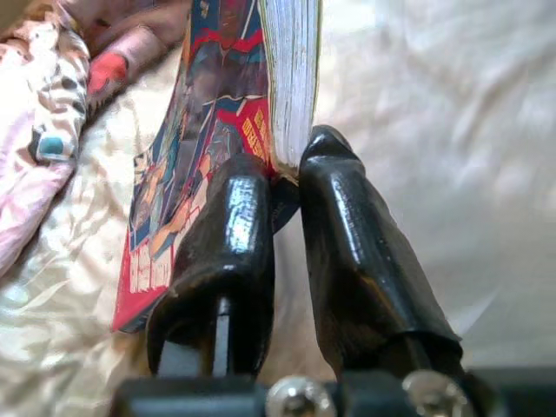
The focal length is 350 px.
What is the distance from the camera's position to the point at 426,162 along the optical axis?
0.229m

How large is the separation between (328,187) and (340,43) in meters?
0.338

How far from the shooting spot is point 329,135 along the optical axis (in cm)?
8.1

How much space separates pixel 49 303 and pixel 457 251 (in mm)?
273

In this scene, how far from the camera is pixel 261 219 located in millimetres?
64

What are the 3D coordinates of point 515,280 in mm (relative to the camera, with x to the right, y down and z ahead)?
(119, 36, 169)

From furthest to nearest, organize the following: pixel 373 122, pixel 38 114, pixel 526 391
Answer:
pixel 38 114 → pixel 373 122 → pixel 526 391

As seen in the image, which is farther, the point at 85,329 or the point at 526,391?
the point at 85,329

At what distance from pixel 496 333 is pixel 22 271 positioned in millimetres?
327

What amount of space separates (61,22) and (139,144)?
8.40 inches

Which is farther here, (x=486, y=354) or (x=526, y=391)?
(x=486, y=354)

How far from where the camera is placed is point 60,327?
232mm

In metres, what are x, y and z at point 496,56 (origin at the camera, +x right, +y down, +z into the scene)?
(0.175, -0.119, 0.270)

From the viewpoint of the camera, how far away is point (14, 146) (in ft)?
1.209

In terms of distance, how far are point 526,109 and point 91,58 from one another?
0.466 m

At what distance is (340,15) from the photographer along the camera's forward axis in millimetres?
392

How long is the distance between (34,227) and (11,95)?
0.791 ft

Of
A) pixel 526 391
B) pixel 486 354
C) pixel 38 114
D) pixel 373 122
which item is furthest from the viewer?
pixel 38 114

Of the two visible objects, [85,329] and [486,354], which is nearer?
[486,354]

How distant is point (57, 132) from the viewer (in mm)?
367

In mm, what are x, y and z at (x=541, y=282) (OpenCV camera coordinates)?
(129, 37, 165)

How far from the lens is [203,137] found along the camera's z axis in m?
0.162

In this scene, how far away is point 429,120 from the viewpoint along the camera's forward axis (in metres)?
0.251
